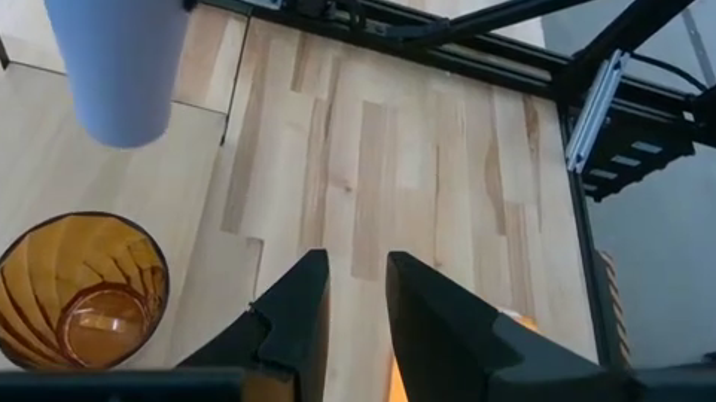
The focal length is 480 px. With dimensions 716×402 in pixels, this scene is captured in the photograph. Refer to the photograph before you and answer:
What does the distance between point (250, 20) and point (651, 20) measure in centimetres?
45.4

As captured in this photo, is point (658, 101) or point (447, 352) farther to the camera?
point (658, 101)

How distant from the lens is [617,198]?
1.844m

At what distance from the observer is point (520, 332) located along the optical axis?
71mm

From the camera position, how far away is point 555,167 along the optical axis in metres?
0.631

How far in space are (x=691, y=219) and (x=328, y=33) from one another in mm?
1874

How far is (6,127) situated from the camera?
1.251 feet

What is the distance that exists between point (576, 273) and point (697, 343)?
4.736 feet

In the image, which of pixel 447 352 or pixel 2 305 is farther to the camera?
pixel 2 305

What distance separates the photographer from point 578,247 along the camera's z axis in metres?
0.585

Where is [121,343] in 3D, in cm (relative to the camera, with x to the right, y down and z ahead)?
(-17.0, 10.2, 33.4)

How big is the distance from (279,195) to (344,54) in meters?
0.219

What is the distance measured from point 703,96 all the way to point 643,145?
0.352 ft

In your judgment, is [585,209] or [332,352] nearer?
[332,352]

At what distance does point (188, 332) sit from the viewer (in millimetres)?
399

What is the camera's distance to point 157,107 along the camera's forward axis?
279 millimetres

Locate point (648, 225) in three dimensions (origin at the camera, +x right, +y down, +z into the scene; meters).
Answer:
(1.046, 0.087, 1.838)

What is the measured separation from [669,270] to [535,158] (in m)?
1.461

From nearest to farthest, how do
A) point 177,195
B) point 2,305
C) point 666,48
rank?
point 2,305, point 177,195, point 666,48

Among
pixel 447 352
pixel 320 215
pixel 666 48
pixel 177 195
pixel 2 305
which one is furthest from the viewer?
pixel 666 48

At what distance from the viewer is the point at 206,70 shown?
51.6 centimetres

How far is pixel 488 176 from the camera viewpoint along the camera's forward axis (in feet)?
1.923

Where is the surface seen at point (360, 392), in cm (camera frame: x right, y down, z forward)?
(0.1, 16.8, 42.9)
